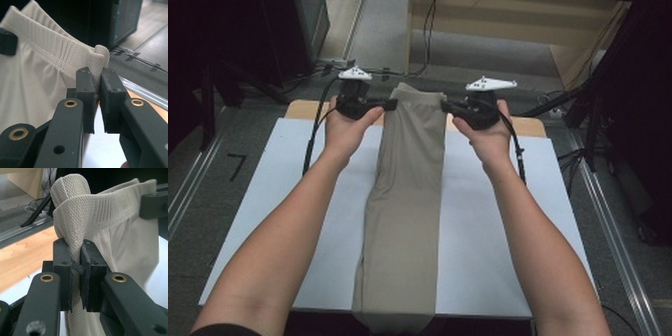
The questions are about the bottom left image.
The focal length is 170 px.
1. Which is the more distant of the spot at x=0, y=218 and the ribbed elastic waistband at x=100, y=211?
the spot at x=0, y=218
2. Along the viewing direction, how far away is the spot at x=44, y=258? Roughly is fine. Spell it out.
thirty-six centimetres
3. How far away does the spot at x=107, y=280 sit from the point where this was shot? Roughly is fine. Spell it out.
seven centimetres
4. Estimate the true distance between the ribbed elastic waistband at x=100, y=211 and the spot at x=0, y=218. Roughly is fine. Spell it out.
one hundred fifty-three centimetres
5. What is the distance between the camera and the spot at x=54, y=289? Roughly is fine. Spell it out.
six centimetres
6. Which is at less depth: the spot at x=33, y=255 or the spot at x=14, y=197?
the spot at x=33, y=255
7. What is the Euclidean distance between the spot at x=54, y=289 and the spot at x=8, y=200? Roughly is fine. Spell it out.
one hundred eighty-six centimetres
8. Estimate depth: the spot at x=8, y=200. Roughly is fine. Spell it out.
one hundred sixty-six centimetres
